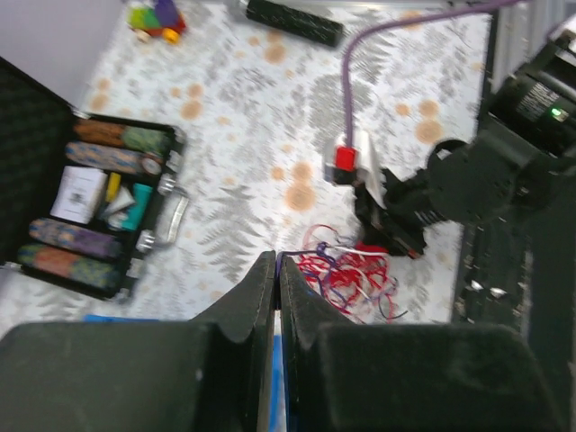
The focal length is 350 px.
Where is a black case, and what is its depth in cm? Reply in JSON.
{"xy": [37, 119], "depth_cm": 58.1}
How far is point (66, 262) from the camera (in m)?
0.543
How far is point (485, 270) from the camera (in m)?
0.471
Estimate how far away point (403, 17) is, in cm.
60.6
